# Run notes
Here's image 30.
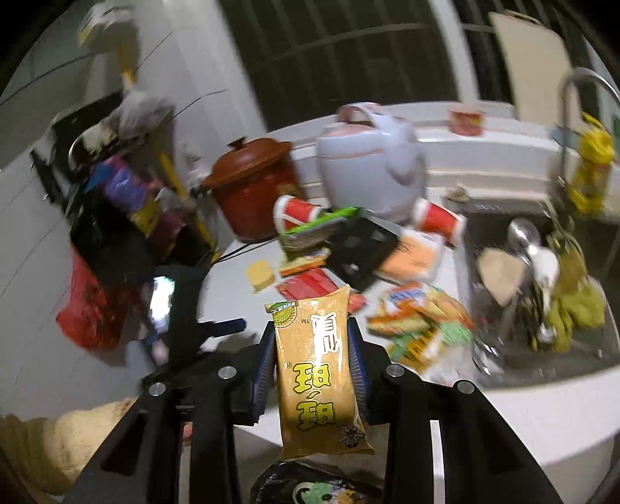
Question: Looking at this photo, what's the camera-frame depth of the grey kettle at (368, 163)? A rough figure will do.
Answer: As far as I can tell, the grey kettle at (368, 163) is 33cm from the camera.

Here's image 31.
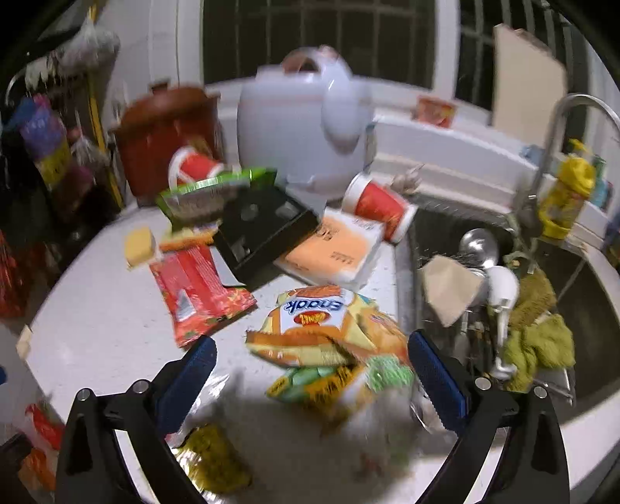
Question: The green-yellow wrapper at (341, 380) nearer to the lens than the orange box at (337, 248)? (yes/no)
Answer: Yes.

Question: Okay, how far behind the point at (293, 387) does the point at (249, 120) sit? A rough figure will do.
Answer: The point at (249, 120) is farther from the camera than the point at (293, 387) by 10cm.

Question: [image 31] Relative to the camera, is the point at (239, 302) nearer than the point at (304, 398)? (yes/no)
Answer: No.

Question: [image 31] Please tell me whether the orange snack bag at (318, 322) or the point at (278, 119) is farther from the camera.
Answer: Between the orange snack bag at (318, 322) and the point at (278, 119), the more distant from the lens is the point at (278, 119).

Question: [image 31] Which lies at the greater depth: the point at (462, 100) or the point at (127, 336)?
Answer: Of the point at (462, 100) and the point at (127, 336), the one sitting further away is the point at (462, 100).

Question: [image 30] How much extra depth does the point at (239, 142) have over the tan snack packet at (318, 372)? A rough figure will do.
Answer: With the tan snack packet at (318, 372) set to zero depth, the point at (239, 142) sits at 37cm.

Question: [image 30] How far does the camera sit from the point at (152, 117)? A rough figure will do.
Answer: From the lens, the point at (152, 117) is about 50cm away.

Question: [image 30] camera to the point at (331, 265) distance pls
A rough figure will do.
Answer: The camera sees the point at (331, 265) at a depth of 36cm.

